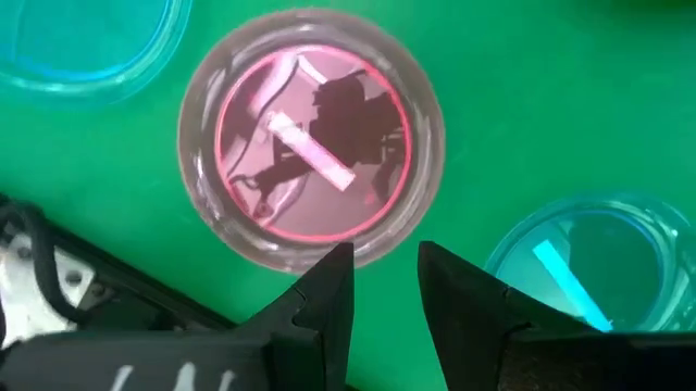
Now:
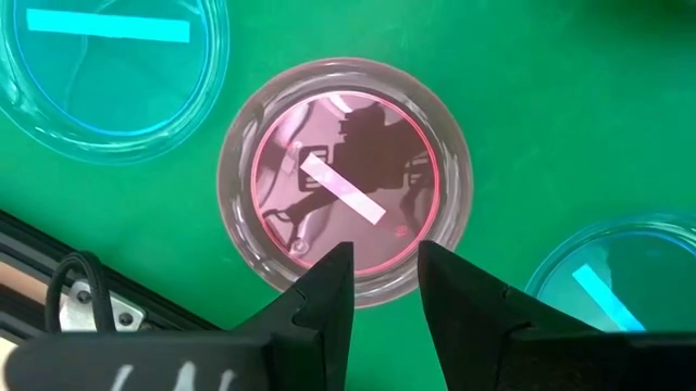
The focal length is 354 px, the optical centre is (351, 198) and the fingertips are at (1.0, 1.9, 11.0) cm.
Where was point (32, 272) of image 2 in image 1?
out of view
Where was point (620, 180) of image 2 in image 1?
[588, 159]
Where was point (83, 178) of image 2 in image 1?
[25, 123]
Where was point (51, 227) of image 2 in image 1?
out of view
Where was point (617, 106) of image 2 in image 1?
[593, 85]
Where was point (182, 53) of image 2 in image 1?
out of view
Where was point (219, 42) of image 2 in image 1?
out of view
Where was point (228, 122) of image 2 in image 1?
[193, 69]
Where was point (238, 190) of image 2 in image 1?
[200, 144]
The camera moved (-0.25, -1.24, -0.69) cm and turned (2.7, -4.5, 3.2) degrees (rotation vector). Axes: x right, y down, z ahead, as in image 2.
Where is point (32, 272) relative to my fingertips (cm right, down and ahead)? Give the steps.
In image 1: out of view, so can't triangulate
Depth by eye ≈ 23.7 cm
Right of the camera ≈ -21.7 cm
Down from the camera ≈ 5.0 cm
Offset = (right, down, depth) − fingertips = (-21.7, 5.0, 23.7) − (1.0, 1.9, 11.0) = (-22.7, 3.1, 12.7) cm
Between the fingers? no
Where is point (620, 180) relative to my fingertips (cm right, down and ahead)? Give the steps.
In image 1: (588, 159)
Lens distortion: small
Corrected for the turn = (588, 159) rotated by (-2.7, 4.5, -3.2) degrees = (627, 159)
Disparity in y = 159 − 180 = -21 px
Pixels from centre = 159 − 198 = -39 px
Depth = (focal length × move down − pixels from centre × move ahead) ÷ disparity = (354 × (-1.24) − (-39) × (-0.69)) ÷ (-21) = (-438.96 − 26.91) ÷ (-21) = -465.87 ÷ (-21) = 22.2 cm
Right of the camera ≈ 17.2 cm
Down from the camera ≈ -1.1 cm
Offset = (right, down, depth) − fingertips = (17.2, -1.1, 22.2) − (1.0, 1.9, 11.0) = (16.2, -3.0, 11.2) cm
Between the fingers? no
